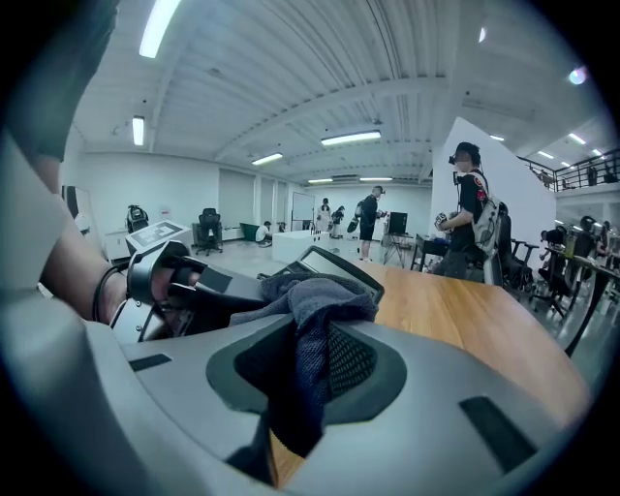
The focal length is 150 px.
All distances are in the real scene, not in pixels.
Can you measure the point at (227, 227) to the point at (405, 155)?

about 21 feet

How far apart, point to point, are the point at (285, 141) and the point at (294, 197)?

about 5 feet

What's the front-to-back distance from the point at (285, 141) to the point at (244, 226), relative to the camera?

about 6 feet

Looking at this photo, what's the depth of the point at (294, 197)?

about 15 feet

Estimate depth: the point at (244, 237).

about 18 feet

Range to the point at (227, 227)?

about 16 feet

